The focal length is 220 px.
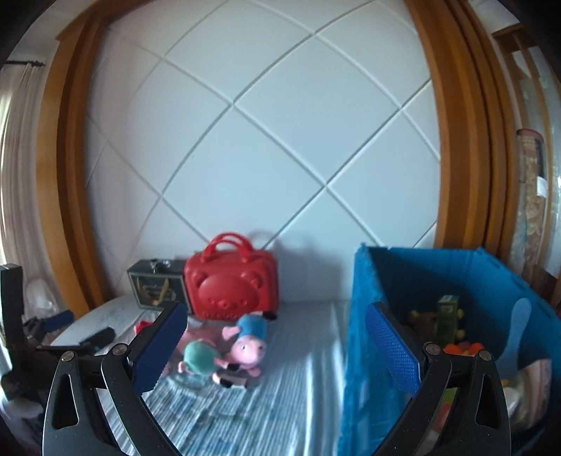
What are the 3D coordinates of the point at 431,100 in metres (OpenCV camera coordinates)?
(0.575, -0.513, 0.519)

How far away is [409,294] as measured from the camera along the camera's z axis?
1.623 ft

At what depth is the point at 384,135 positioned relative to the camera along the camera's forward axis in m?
0.588

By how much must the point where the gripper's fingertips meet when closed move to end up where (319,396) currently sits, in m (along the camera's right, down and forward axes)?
(0.097, 0.318, 0.257)

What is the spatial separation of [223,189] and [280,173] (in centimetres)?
19.3

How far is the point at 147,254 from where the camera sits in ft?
2.528

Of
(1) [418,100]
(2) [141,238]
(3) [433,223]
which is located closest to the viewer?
(1) [418,100]

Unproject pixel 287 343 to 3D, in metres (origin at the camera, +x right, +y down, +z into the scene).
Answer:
(0.032, 0.299, 0.569)

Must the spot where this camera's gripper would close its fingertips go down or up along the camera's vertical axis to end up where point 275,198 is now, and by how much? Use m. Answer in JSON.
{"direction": "up", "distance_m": 0.168}

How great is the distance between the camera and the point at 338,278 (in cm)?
74.4

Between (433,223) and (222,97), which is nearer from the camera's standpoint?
(222,97)

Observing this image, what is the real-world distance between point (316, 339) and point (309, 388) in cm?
17.8

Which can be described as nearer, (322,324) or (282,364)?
(282,364)

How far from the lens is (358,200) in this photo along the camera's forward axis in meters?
0.660

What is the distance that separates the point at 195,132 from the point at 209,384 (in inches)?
29.48

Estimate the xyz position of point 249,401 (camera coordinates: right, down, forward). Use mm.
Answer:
(-61, 364, 385)

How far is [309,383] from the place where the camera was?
1.406ft

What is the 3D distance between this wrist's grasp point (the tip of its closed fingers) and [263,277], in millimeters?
468

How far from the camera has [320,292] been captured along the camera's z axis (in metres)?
0.764

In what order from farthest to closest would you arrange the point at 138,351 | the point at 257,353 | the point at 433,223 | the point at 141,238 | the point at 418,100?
the point at 141,238
the point at 433,223
the point at 418,100
the point at 257,353
the point at 138,351

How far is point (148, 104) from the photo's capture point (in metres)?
0.588

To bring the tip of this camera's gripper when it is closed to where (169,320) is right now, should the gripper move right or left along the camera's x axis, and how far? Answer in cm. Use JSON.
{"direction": "left", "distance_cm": 5.3}

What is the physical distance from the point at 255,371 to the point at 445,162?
83.9cm

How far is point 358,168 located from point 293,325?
540mm

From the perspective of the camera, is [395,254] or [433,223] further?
[433,223]

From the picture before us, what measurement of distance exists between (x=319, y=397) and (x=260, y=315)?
0.940 feet

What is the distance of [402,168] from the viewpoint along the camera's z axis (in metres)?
0.614
